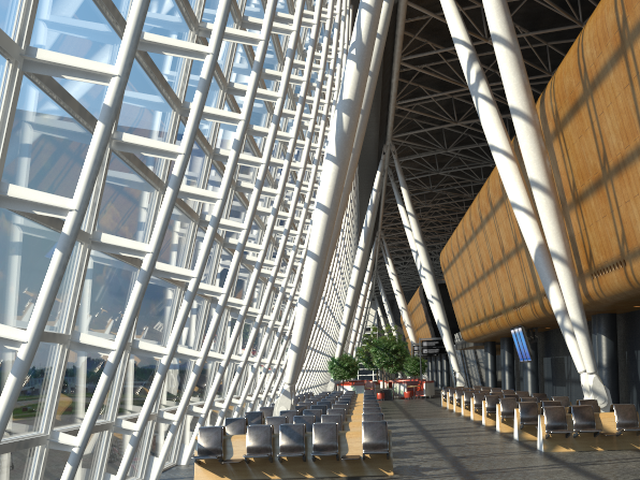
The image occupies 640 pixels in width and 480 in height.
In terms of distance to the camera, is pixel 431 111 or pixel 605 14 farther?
pixel 431 111

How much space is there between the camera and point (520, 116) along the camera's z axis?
2214cm

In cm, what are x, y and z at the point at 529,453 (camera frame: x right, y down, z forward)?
(402, 407, 1777)

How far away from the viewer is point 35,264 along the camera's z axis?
9.13 m

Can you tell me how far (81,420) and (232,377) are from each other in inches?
478

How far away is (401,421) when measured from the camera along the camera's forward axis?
101 feet

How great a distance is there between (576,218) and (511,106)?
2933 mm

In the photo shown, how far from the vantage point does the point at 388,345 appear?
5499 centimetres

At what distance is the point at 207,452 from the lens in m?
15.1

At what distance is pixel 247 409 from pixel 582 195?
12.7 m

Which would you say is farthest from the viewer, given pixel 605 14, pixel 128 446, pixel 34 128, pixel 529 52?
pixel 529 52

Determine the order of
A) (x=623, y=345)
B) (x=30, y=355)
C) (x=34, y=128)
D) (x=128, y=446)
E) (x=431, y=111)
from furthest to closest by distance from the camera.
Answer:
(x=431, y=111)
(x=623, y=345)
(x=128, y=446)
(x=34, y=128)
(x=30, y=355)

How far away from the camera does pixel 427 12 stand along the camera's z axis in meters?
36.7

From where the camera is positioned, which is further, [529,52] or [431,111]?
[431,111]

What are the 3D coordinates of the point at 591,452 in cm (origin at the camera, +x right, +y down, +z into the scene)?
(513, 399, 1755)

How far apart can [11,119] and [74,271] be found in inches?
109

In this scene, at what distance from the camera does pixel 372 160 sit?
56797 mm

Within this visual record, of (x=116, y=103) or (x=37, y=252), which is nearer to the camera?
(x=116, y=103)

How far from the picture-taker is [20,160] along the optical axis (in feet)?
27.5

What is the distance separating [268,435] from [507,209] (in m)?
16.4

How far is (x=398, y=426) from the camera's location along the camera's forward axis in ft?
91.5

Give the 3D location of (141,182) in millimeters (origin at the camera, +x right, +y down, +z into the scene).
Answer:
(-2283, -725, 12292)

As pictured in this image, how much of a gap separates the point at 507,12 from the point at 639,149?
649cm
